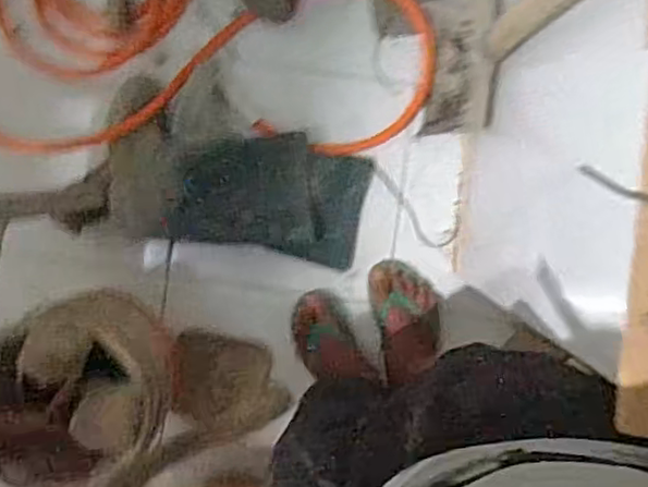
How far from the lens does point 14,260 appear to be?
3.190ft

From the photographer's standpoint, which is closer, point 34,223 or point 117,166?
point 34,223

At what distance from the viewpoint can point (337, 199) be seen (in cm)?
125.2

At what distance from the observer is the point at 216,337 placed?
1.23 meters

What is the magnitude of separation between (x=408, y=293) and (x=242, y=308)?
0.30 metres

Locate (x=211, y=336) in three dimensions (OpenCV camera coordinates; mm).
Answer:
(-198, 158, 1229)

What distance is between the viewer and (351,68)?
1.25 m

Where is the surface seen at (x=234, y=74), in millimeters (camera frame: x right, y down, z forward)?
(-161, -304, 1226)

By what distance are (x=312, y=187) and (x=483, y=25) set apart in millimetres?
401

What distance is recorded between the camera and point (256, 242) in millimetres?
1273

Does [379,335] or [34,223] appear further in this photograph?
[379,335]

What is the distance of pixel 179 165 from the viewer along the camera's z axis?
4.019 feet

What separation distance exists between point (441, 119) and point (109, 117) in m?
0.58

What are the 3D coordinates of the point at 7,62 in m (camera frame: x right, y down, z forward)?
(-0.554, -0.318, 1.196)

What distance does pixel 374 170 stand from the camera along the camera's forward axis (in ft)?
4.10

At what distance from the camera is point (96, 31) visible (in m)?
1.20

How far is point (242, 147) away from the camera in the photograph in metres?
1.24

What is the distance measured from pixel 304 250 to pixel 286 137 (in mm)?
205

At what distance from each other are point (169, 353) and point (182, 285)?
128 mm

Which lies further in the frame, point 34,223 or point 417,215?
point 417,215

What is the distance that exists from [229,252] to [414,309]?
1.146ft
